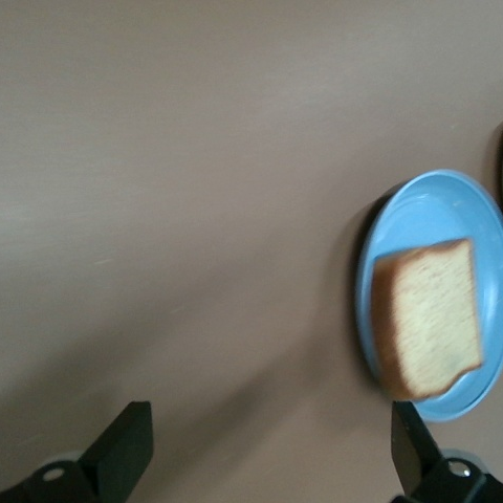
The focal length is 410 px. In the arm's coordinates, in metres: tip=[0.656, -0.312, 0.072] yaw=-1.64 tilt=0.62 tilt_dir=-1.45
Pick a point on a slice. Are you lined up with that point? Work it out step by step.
Slice: pixel (422, 298)
Where the gripper would land if lowered vertically: (198, 368)
Error right in the image ≈ 0.156 m
Error up in the image ≈ 0.032 m
Image right, in the arm's axes = (cos(yaw), sin(yaw)) = (cos(-1.64), sin(-1.64)) = (-0.069, -0.998)
Image up, in the arm's axes = (-sin(yaw), cos(yaw)) = (0.998, -0.069)
Move = error right × image right + error up × image up = 0.156 × (-0.069, -0.998) + 0.032 × (0.998, -0.069) = (0.021, -0.158) m
New position = tip + move = (0.656, -0.312) + (0.021, -0.158) = (0.677, -0.470) m
Length of the move = √(0.021² + (-0.158)²) = 0.159 m
Lined up (within 0.02 m)? 0.159 ≥ 0.02, so no
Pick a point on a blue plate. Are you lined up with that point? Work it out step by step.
Blue plate: pixel (443, 204)
Where the gripper would land if lowered vertically: (198, 368)
Error right in the image ≈ 0.223 m
Error up in the image ≈ 0.109 m
Image right, in the arm's axes = (cos(yaw), sin(yaw)) = (cos(-1.64), sin(-1.64)) = (-0.069, -0.998)
Image up, in the arm's axes = (-sin(yaw), cos(yaw)) = (0.998, -0.069)
Move = error right × image right + error up × image up = 0.223 × (-0.069, -0.998) + 0.109 × (0.998, -0.069) = (0.093, -0.230) m
New position = tip + move = (0.656, -0.312) + (0.093, -0.230) = (0.749, -0.542) m
Length of the move = √(0.093² + (-0.230)²) = 0.248 m
Lined up (within 0.02 m)? 0.248 ≥ 0.02, so no
